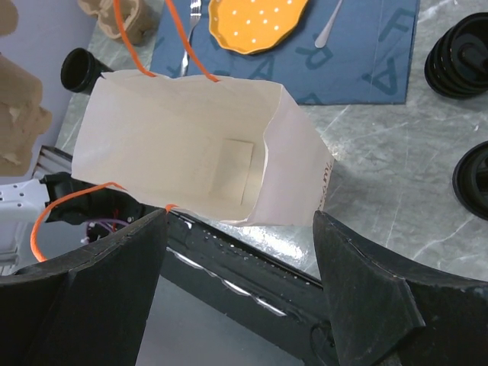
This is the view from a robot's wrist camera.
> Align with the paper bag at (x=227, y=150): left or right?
Left.
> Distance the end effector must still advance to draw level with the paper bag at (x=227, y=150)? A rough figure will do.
Approximately 12 inches.
